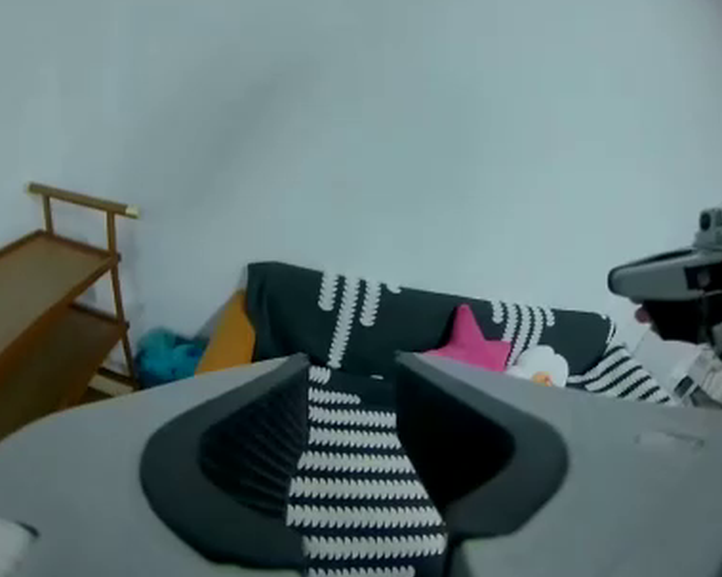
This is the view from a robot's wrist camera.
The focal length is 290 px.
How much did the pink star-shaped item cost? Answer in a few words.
Can't tell from the photo.

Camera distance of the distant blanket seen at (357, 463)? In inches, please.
Approx. 26.6 in.

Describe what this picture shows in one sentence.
Seen between the dark jaws of a gripper, a sofa draped with a dark and white patterned blanket stands against a pale wall, with cushions on it and a wooden shelf unit to the left.

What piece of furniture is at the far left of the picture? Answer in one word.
Shelf

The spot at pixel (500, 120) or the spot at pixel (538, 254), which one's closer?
The spot at pixel (500, 120).

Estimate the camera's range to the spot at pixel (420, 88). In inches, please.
Approx. 24.1 in.

